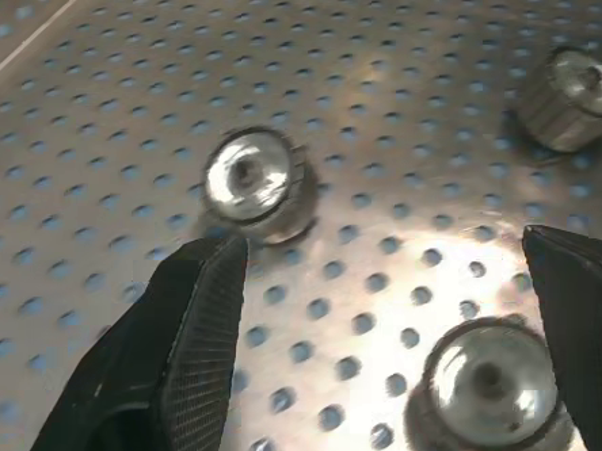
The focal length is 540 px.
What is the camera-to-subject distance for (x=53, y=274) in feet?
0.594

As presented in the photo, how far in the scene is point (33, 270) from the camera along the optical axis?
182 mm

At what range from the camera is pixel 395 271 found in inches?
6.74

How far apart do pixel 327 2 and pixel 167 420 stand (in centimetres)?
23.5

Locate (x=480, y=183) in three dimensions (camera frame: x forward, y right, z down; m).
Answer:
(0.187, 0.065, -0.015)

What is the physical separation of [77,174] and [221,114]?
6.0 cm

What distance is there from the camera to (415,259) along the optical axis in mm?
173

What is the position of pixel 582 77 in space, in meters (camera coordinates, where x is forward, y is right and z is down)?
(0.185, 0.103, -0.054)

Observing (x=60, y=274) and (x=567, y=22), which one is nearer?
(x=60, y=274)

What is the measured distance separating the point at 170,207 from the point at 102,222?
0.024 meters

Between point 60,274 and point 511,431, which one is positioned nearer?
point 511,431

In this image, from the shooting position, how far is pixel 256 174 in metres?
0.169

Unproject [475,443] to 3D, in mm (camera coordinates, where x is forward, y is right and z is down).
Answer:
(133, 44, 55)

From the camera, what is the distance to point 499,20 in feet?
0.777

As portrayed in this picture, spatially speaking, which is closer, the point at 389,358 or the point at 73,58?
the point at 389,358

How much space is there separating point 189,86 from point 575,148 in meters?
0.157

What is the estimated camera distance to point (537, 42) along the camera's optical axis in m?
0.227

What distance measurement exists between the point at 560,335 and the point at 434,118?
13.3cm

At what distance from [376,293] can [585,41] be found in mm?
157

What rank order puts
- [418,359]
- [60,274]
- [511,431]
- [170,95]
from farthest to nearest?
1. [170,95]
2. [60,274]
3. [418,359]
4. [511,431]

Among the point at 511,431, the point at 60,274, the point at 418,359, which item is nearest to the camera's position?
the point at 511,431

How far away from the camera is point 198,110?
0.722 ft

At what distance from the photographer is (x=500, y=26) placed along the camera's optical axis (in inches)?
9.24
